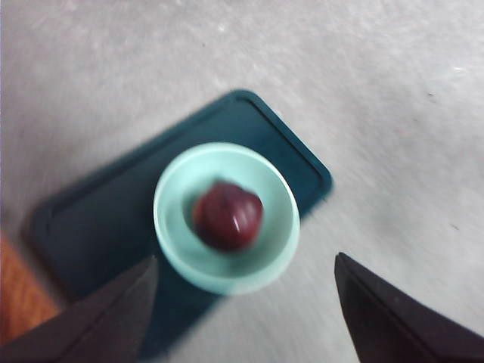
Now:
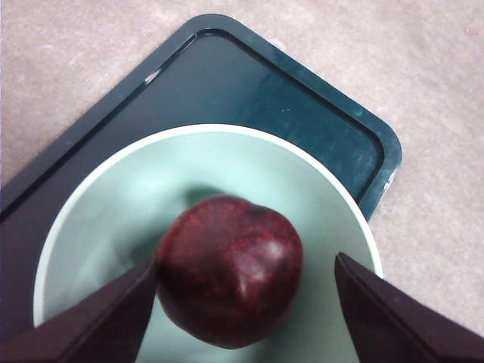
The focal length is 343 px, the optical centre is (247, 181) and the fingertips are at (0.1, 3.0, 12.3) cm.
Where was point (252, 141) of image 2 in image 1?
[252, 160]
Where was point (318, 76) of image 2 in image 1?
[296, 136]
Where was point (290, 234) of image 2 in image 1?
[259, 204]
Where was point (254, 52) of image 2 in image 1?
[264, 115]
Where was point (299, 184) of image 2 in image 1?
[269, 184]
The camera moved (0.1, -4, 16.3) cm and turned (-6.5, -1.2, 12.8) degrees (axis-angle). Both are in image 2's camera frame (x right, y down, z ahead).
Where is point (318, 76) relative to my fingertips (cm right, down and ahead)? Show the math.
Same point in image 1: (296, 136)
Lens distortion: small
Without the rotation = (296, 136) rotated by (6.5, 1.2, -12.8) degrees = (289, 85)
Shift in x = 289 − 318 = -29 px
Pixels from centre = 289 − 247 = 42 px
Depth = (focal length × move right − pixels from centre × move ahead) / shift = (343 × 0.1 − 42 × 16.3) / (-29) = (34.3 − 684.6) / (-29) = -650.3 / (-29) = 22.4 cm
Right of the camera = (x − centre x) × depth / focal length = (318 − 247) × 22.4 / 343 = 4.6 cm
Down from the camera = (y − centre y) × depth / focal length = (76 − 181) × 22.4 / 343 = -6.9 cm
Offset = (right, down, depth) − fingertips = (4.6, -6.9, 22.4) − (0.1, 3.0, 12.3) = (4.5, -9.9, 10.1) cm
Between the fingers? no
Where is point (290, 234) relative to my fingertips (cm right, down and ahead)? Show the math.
Same point in image 1: (259, 204)
Lens distortion: small
Without the rotation = (259, 204) rotated by (6.5, 1.2, -12.8) degrees = (267, 161)
Shift in y = 161 − 234 = -73 px
Pixels from centre = 161 − 181 = -20 px
Depth = (focal length × move down − pixels from centre × move ahead) / shift = (343 × (-4) − (-20) × 16.3) / (-73) = (-1372 − (-326)) / (-73) = -1046 / (-73) = 14.3 cm
Right of the camera = (x − centre x) × depth / focal length = (290 − 247) × 14.3 / 343 = 1.8 cm
Down from the camera = (y − centre y) × depth / focal length = (234 − 181) × 14.3 / 343 = 2.2 cm
Offset = (right, down, depth) − fingertips = (1.8, 2.2, 14.3) − (0.1, 3.0, 12.3) = (1.7, -0.8, 2.0) cm
Between the fingers? no
